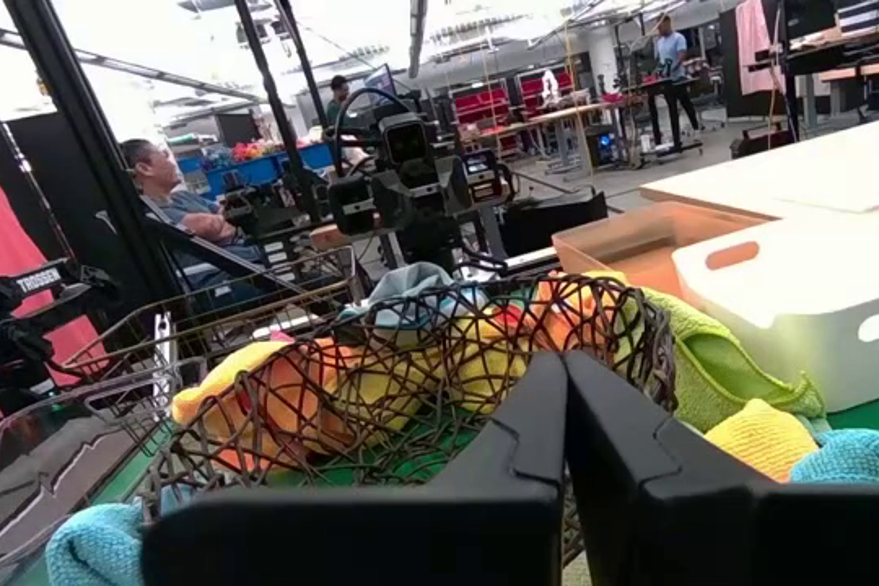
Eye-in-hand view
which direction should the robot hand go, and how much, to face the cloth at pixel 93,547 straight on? Move the gripper 177 millimeters left and 115 millimeters down.
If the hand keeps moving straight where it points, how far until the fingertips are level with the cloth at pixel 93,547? 65 millimeters.
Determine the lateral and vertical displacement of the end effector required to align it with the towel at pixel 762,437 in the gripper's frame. About 92 millimeters right and 72 millimeters down.
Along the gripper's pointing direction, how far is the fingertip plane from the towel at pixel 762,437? I'd say 80 millimeters.
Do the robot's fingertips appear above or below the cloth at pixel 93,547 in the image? In the image, the robot's fingertips are above the cloth at pixel 93,547.
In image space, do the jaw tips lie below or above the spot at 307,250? The jaw tips appear below the spot at 307,250 in the picture.
